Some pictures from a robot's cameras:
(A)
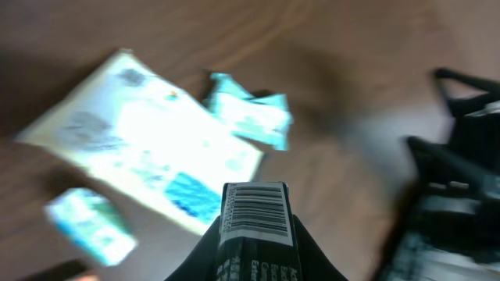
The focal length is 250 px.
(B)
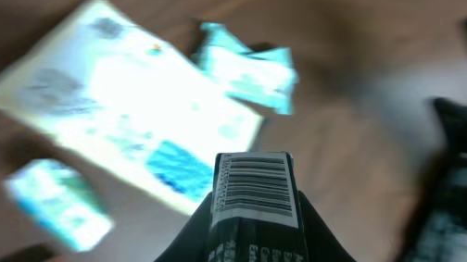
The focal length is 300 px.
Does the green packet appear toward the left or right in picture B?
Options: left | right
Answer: left
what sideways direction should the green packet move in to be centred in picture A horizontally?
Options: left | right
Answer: right
